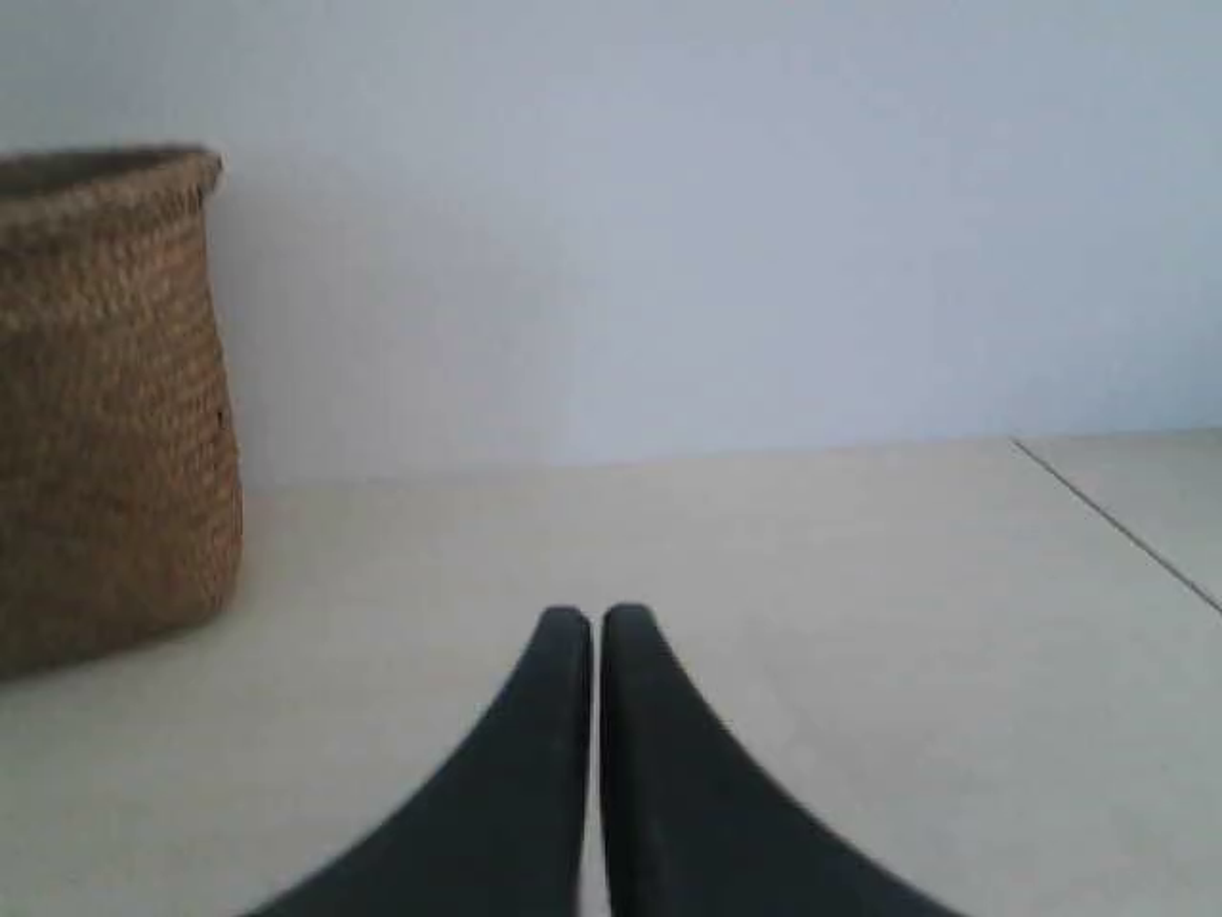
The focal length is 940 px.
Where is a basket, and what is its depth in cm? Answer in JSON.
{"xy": [105, 402], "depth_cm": 45.2}
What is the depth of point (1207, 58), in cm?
59.9
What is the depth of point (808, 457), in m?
0.703
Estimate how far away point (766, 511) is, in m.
0.626
